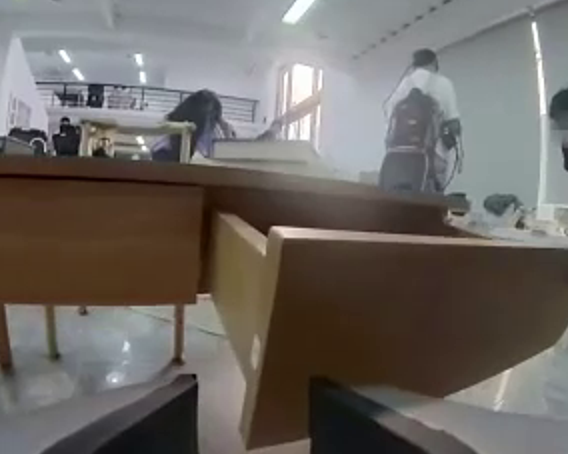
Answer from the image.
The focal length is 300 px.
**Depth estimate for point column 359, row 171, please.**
around 476.0 centimetres

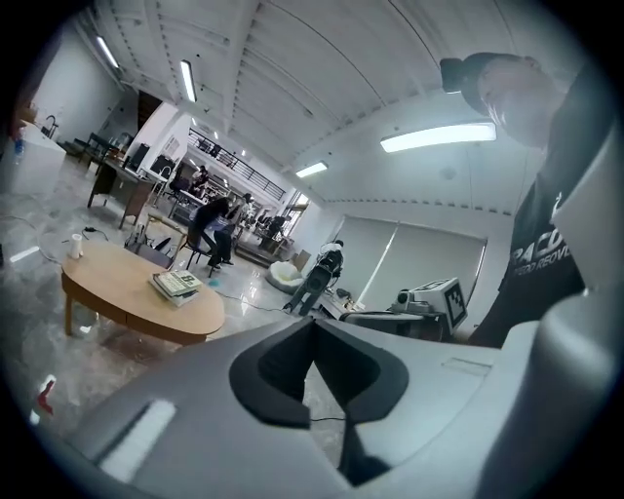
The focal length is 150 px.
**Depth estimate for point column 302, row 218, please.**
around 573.5 centimetres

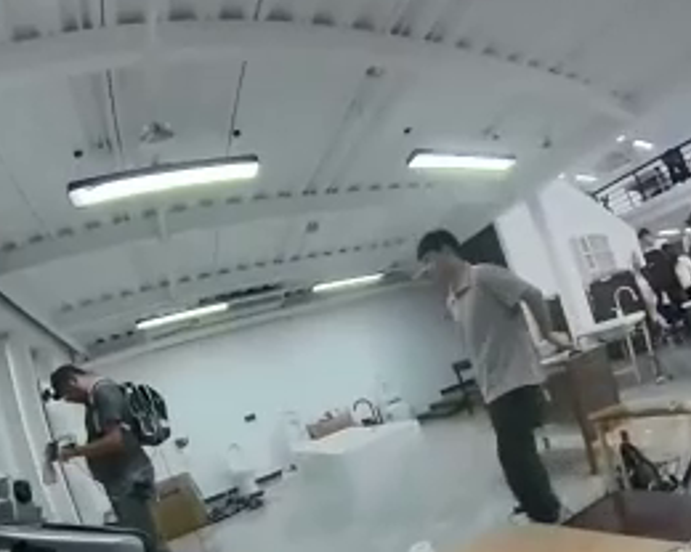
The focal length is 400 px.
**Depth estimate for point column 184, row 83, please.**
around 230.4 centimetres

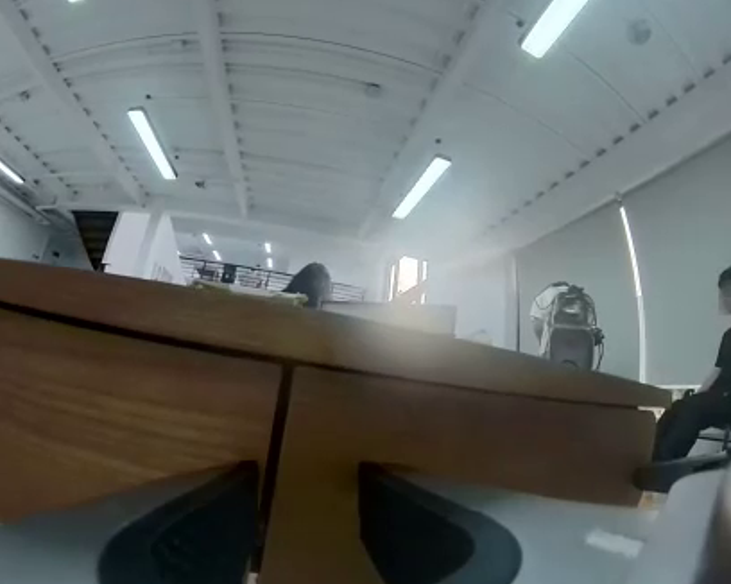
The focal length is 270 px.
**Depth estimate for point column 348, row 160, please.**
around 322.7 centimetres

